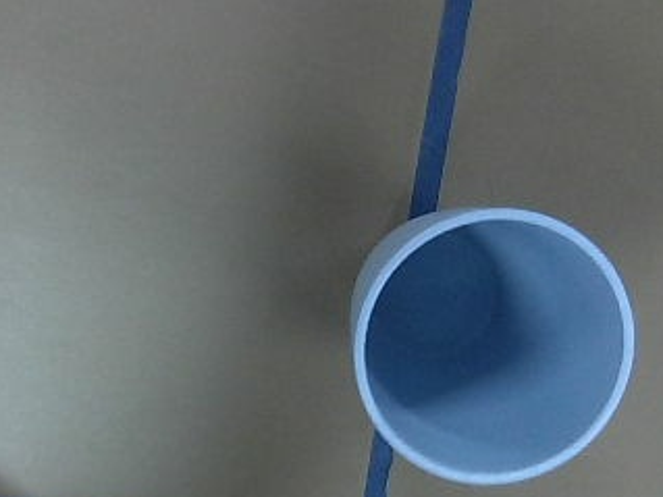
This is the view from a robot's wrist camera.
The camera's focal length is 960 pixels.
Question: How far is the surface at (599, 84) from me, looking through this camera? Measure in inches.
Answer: Seen from the camera, the surface at (599, 84) lies at a depth of 14.4 inches.

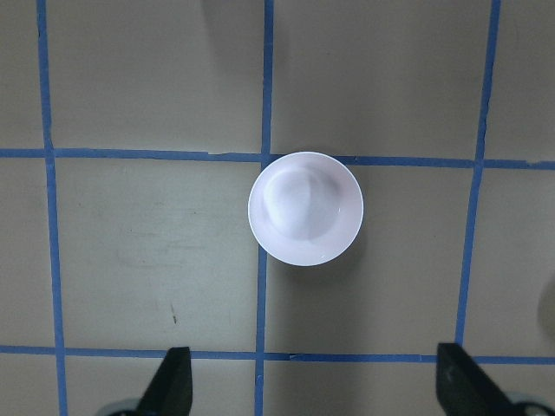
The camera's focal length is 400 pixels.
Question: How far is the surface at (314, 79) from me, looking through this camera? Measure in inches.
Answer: Seen from the camera, the surface at (314, 79) lies at a depth of 17.2 inches.

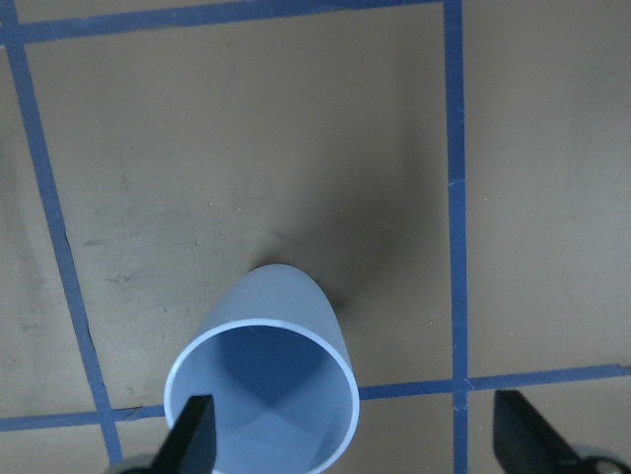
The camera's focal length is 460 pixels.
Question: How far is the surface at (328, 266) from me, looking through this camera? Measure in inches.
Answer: Seen from the camera, the surface at (328, 266) lies at a depth of 11.0 inches.

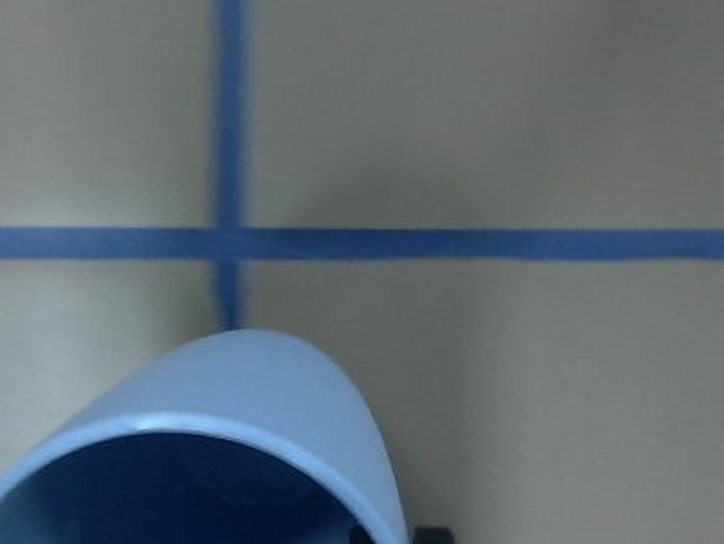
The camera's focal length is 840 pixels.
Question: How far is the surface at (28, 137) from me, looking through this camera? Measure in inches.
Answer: Seen from the camera, the surface at (28, 137) lies at a depth of 9.7 inches.

